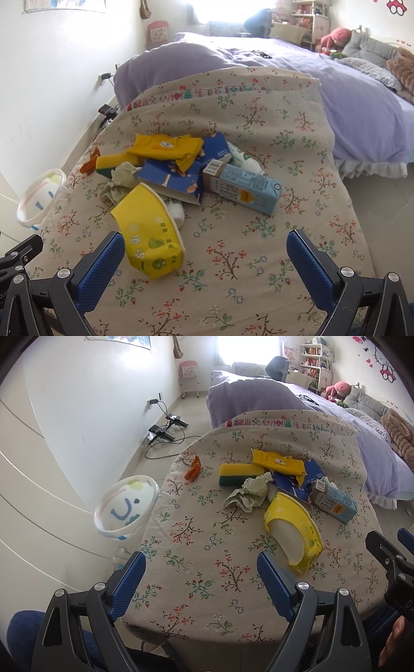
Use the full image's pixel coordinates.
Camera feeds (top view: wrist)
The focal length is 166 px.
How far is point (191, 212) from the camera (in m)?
0.28
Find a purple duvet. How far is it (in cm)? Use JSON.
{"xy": [276, 61], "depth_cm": 35.6}
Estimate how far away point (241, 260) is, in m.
0.22
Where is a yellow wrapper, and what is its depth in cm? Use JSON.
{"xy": [168, 150], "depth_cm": 30.0}
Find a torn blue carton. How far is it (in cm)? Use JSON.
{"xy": [176, 183], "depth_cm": 26.9}
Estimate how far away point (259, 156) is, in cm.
34.9
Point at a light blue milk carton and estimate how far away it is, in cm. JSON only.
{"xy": [243, 189], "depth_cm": 24.8}
